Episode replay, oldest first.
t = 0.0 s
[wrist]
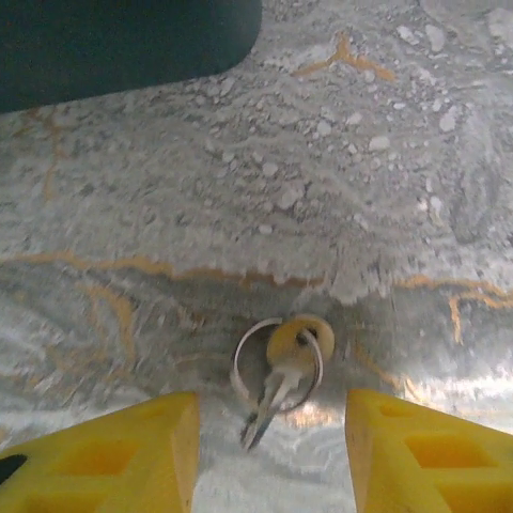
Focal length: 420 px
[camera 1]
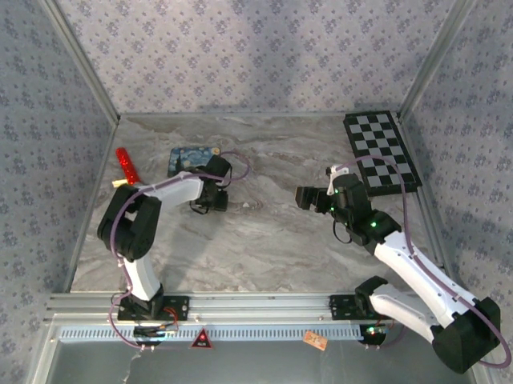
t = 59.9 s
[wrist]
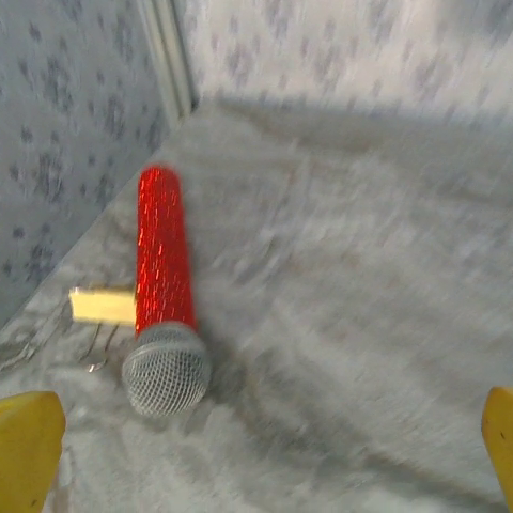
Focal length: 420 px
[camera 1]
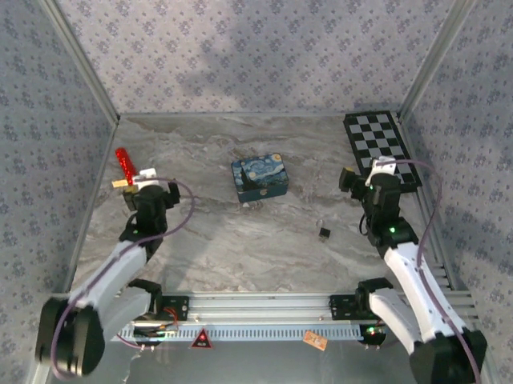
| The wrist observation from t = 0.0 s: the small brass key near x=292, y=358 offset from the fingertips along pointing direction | 1.3 cm |
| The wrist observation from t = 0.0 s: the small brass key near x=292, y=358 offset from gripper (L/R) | 0.5 cm to the right |
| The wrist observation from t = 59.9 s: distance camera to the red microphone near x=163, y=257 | 30.3 cm |
